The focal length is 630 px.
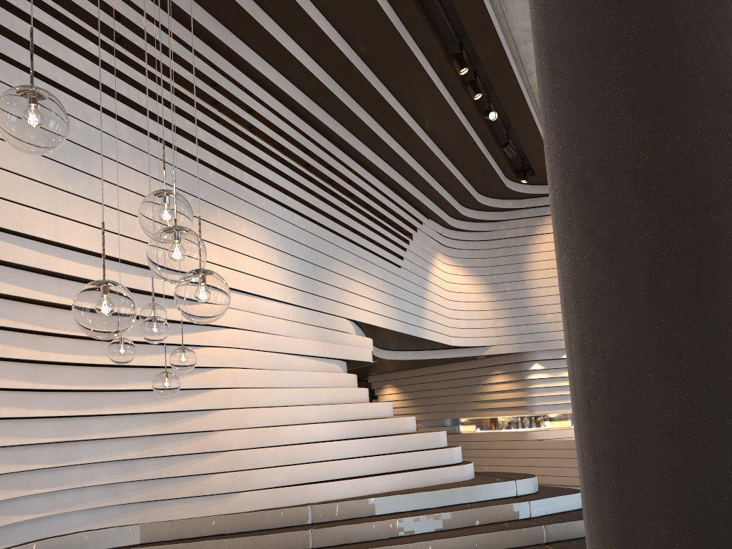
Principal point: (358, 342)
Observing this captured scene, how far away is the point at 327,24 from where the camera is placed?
21.4 ft

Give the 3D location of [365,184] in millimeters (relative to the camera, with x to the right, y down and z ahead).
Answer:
(100, -2269, 9056)

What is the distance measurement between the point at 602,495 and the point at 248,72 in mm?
6630

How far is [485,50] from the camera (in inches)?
301

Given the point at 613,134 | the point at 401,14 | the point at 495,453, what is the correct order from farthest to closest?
the point at 495,453
the point at 401,14
the point at 613,134

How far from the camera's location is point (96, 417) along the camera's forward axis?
4803 millimetres

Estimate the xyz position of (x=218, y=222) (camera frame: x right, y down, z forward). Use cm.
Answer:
(-125, -107, 560)

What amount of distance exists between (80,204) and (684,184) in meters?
4.27

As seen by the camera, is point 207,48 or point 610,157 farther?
point 207,48

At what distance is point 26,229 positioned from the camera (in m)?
3.80

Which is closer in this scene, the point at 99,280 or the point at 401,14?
the point at 99,280

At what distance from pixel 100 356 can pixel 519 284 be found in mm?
9655

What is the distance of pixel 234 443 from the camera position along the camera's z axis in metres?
5.49

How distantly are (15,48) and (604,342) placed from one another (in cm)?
437

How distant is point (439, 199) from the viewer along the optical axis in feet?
37.1

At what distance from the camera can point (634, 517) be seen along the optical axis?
2.09ft

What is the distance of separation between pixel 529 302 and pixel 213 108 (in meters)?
8.43

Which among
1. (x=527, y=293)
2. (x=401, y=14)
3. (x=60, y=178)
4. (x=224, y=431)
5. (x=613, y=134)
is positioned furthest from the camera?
(x=527, y=293)

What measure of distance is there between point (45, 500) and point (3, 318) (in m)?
1.58

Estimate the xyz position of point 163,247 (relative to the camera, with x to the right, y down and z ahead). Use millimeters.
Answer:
(-542, -263, 1747)

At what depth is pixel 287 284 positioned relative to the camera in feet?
21.7

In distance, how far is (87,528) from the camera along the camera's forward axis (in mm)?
4991

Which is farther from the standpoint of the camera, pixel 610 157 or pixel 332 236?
pixel 332 236
